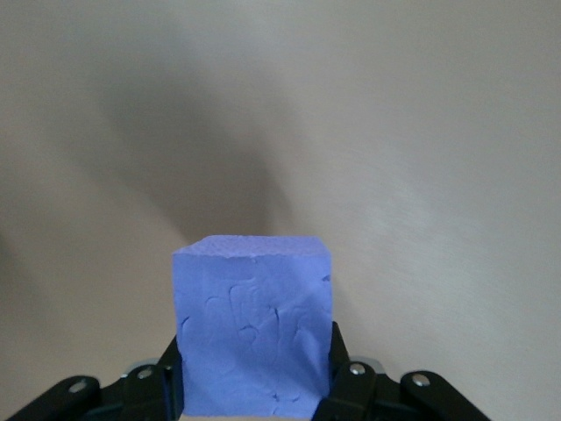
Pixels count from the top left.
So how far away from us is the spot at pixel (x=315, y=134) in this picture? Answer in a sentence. It's about 24.0 cm away.
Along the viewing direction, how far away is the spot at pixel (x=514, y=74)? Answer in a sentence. It's about 22.4 cm away.
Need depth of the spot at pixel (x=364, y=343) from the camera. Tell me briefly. Roughly 26.4 cm.
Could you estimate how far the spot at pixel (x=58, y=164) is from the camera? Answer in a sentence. The camera is 25.5 cm from the spot at pixel (x=58, y=164).
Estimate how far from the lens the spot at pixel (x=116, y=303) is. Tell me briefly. 27.3 cm, roughly.
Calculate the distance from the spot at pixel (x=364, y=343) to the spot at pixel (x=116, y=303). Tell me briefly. Just about 20.1 cm.
